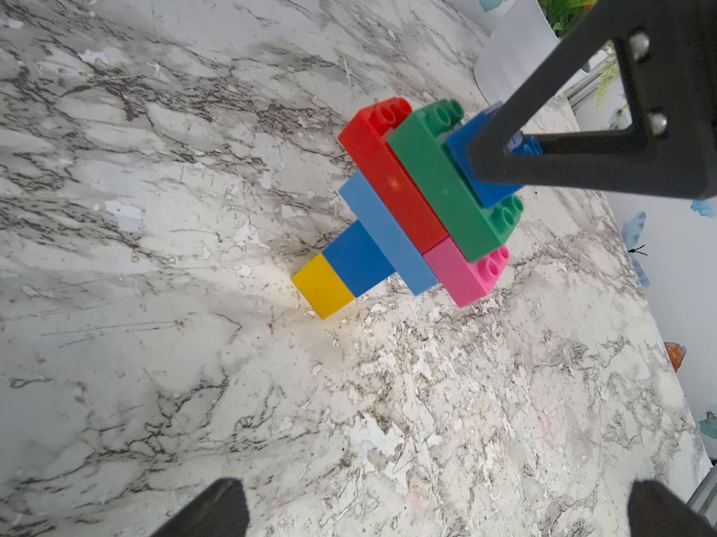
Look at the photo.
depth of the desk seen at <107, 216>
(in centimetres) Answer in a sentence.
The z-distance from the camera to the desk seen at <107, 216> is 21.9 cm.

The point at <71, 405> is less than 50 cm from camera, true? Answer yes or no.
Yes.

Let me check the distance from the red block seen at <413, 204> to the desk seen at <107, 216>. (in centimetres) Answer in a sentence.
The vector from the red block seen at <413, 204> to the desk seen at <107, 216> has a length of 15.1 cm.

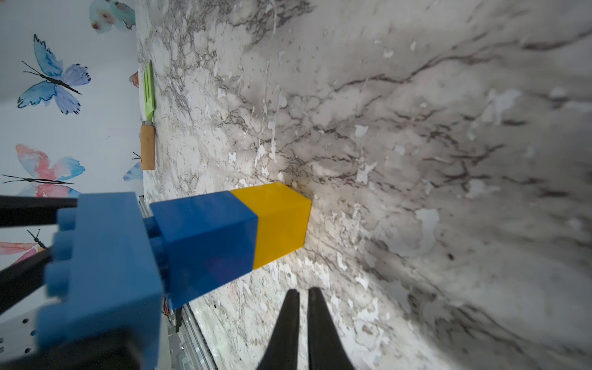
depth of the green pronged utensil seen at <149, 89>
(in centimetres) Answer in a sentence.
The z-distance from the camera to the green pronged utensil seen at <149, 89> is 39.5 cm.

The long light-blue brick seen at <106, 273> is less than 3 cm from camera, true? Answer yes or no.
No.

Let me check the distance from the green pronged utensil seen at <149, 89> to the point at <242, 236>. (in centimetres) Answer in a sentence.
The vector from the green pronged utensil seen at <149, 89> to the point at <242, 236> has a length of 43.6 cm.

